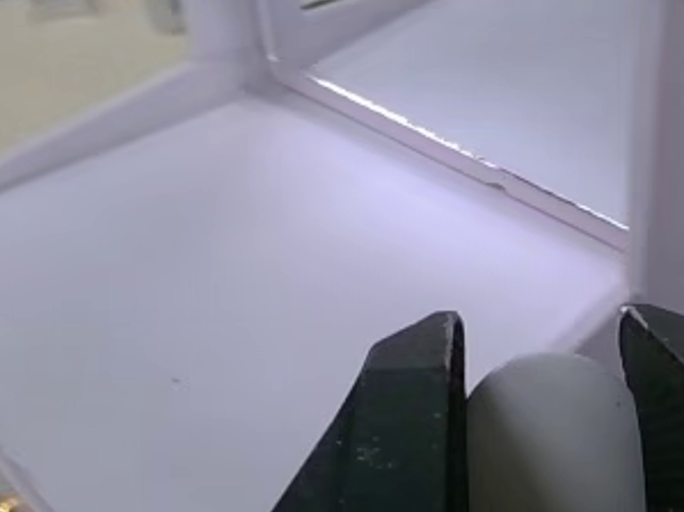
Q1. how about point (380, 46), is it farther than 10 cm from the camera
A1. yep

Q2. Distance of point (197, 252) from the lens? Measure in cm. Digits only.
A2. 22.0

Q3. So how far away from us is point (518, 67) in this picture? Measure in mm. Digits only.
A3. 262

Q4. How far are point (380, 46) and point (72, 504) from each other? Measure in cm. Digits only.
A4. 18.0

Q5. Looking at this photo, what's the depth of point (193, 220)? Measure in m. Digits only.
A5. 0.232

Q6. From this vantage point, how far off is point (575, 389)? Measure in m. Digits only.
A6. 0.086

